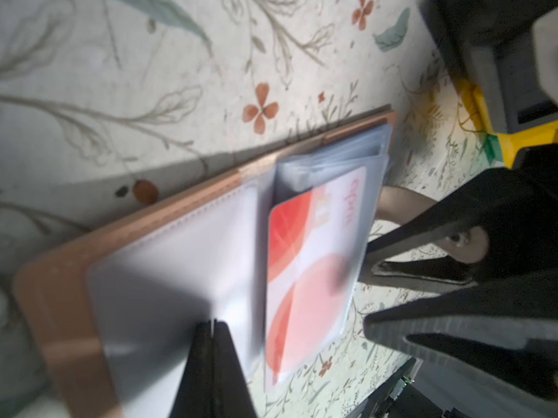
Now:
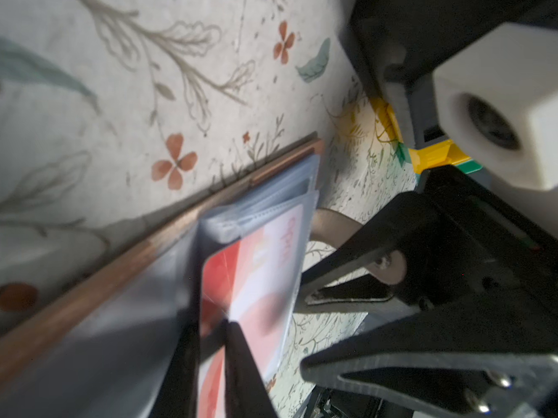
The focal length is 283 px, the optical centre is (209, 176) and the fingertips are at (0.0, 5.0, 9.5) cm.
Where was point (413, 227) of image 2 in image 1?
[501, 202]
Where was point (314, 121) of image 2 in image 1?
[388, 92]
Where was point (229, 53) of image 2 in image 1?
[312, 15]
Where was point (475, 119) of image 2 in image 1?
out of view
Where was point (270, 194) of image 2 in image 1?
[341, 151]
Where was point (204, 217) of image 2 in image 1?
[281, 162]
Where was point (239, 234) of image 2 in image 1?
[311, 183]
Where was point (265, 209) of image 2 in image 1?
[337, 162]
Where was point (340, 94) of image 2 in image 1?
[418, 69]
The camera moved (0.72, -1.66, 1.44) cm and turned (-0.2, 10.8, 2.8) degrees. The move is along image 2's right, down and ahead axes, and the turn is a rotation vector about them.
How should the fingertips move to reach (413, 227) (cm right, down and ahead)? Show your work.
Same point in image 1: (501, 202)
Lens distortion: small
With the camera's turn undone = (501, 202) rotated by (0.2, -10.8, -2.8) degrees = (409, 186)
Parallax in y = 186 - 227 = -41 px
Pixels from centre = 186 - 176 = 10 px
Depth = (focal length * move down - pixels from centre * move ahead) / parallax = (283 * (-1.66) - 10 * 1.44) / (-41) = (-469.78 - 14.4) / (-41) = -484.18 / (-41) = 11.8 cm
Right of the camera = (x - centre x) * depth / focal length = (413 - 209) * 11.8 / 283 = 8.5 cm
Down from the camera = (y - centre y) * depth / focal length = (227 - 176) * 11.8 / 283 = 2.1 cm
Offset = (right, down, depth) - fingertips = (8.5, 2.1, 11.8) - (0.0, 5.0, 9.5) = (8.5, -2.9, 2.3) cm
Is that point where the fingertips would close? no
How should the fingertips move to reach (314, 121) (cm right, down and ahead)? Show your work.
Same point in image 1: (388, 92)
Lens distortion: small
With the camera's turn undone = (388, 92) rotated by (0.2, -10.8, -2.8) degrees = (317, 92)
Parallax in y = 92 - 121 = -29 px
Pixels from centre = 92 - 176 = -84 px
Depth = (focal length * move down - pixels from centre * move ahead) / parallax = (283 * (-1.66) - (-84) * 1.44) / (-29) = (-469.78 - (-120.96)) / (-29) = -348.82 / (-29) = 12.0 cm
Right of the camera = (x - centre x) * depth / focal length = (314 - 209) * 12.0 / 283 = 4.5 cm
Down from the camera = (y - centre y) * depth / focal length = (121 - 176) * 12.0 / 283 = -2.3 cm
Offset = (right, down, depth) - fingertips = (4.5, -2.3, 12.0) - (0.0, 5.0, 9.5) = (4.5, -7.3, 2.5) cm
Is that point where the fingertips would close? no
